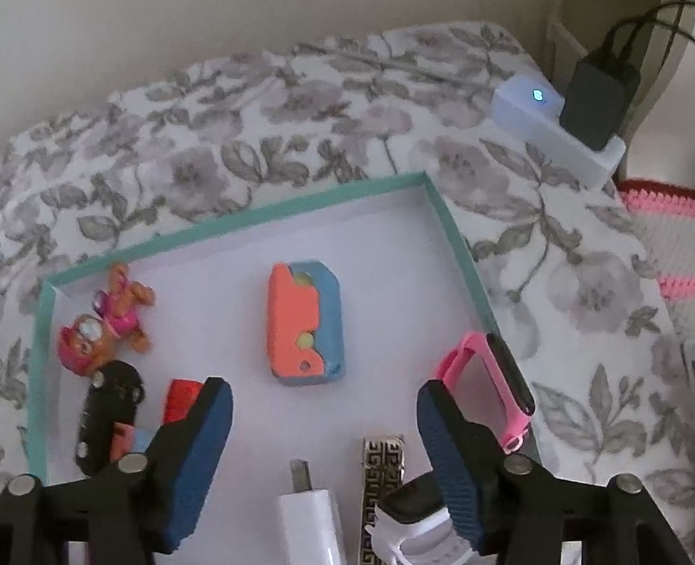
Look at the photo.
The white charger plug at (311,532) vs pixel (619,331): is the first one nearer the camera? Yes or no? yes
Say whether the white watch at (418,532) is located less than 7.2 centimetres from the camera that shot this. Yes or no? no
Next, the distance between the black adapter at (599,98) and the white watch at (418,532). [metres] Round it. 0.27 metres
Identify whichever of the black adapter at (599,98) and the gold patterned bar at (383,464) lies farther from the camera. the black adapter
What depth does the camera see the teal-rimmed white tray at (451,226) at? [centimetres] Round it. 23 centimetres
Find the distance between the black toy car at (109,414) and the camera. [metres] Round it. 0.19 metres
